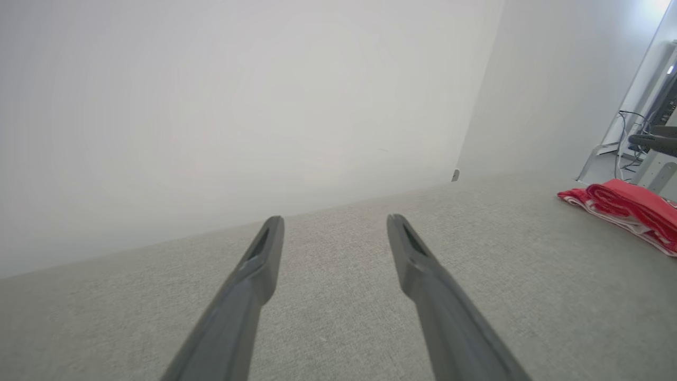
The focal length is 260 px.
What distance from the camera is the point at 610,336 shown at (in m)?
0.184

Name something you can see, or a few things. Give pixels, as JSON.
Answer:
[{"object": "garment", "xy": [629, 208]}, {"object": "pale wall", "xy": [238, 105]}]

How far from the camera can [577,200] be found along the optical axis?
365mm
